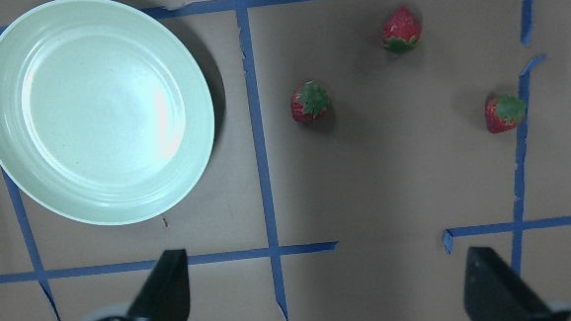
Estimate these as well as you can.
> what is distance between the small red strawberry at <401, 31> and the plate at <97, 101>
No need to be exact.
approx. 26 cm
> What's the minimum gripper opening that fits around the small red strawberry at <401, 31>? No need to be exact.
approx. 3 cm
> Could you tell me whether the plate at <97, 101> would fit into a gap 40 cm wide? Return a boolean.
true
